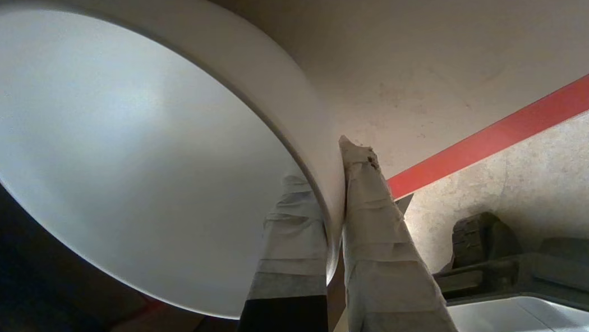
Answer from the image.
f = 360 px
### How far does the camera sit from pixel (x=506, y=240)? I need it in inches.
About 26 in.

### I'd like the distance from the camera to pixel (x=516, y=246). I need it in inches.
About 26 in.

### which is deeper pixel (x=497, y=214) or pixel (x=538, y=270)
Pixel (x=497, y=214).

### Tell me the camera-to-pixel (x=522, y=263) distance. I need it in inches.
About 20 in.

